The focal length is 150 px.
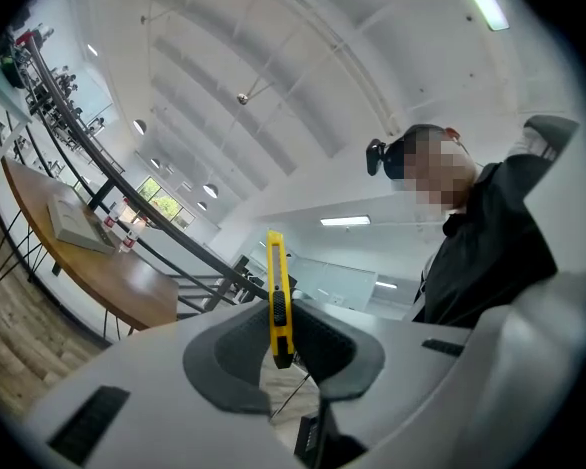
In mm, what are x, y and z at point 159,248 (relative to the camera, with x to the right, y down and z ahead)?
(-2113, 241, 1880)

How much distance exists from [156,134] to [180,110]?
2.484 meters

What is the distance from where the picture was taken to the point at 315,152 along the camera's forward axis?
9.781 feet

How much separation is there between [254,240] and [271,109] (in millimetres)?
3129

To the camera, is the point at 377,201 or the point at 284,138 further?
the point at 284,138

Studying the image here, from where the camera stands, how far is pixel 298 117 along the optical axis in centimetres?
221.4

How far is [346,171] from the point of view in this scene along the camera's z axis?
77.92 inches

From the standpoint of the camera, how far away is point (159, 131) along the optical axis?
391.4 cm

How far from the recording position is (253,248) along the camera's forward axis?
12.782ft

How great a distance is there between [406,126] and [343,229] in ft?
9.703

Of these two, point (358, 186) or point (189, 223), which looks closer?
point (358, 186)

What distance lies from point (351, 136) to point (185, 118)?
192.66 inches

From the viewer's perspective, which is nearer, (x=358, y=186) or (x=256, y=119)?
(x=358, y=186)

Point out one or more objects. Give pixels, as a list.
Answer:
- yellow utility knife (278, 299)

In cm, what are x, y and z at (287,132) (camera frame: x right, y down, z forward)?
(-9.0, -221.0, 287.5)

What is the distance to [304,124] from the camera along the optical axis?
2.292 m

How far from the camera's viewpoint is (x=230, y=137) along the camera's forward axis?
3.650 meters

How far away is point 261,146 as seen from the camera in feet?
11.186
